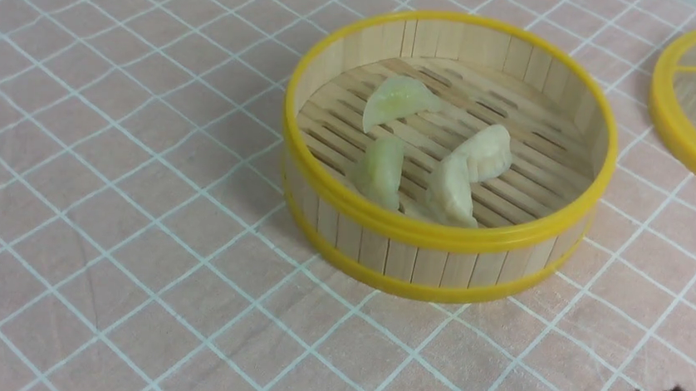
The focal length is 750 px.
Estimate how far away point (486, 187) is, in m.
0.507
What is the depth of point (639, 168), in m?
0.567
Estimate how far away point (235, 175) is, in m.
0.531
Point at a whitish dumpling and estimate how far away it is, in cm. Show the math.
Position in the image: (401, 96)
Opposite edges: (391, 77), (403, 117)
Apparent span = √((403 − 391)² + (117 − 77)²) = 42 px
Physical span ≈ 2.9 cm
Distance from the camera = focal length × physical span ÷ apparent span = 750 × 2.9 ÷ 42 = 51.8 cm
